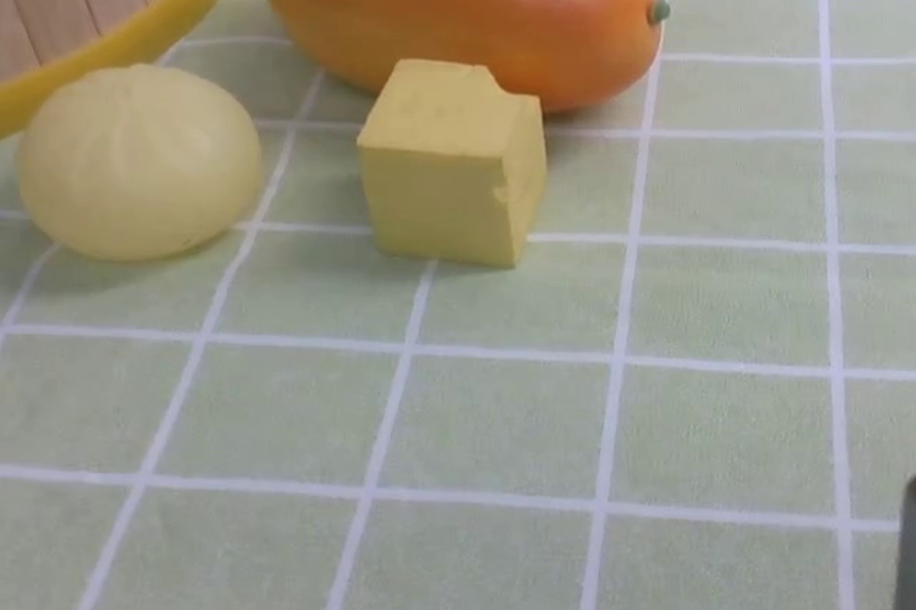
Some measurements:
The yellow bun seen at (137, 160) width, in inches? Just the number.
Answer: 2.2
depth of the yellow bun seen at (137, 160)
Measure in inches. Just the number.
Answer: 12.0
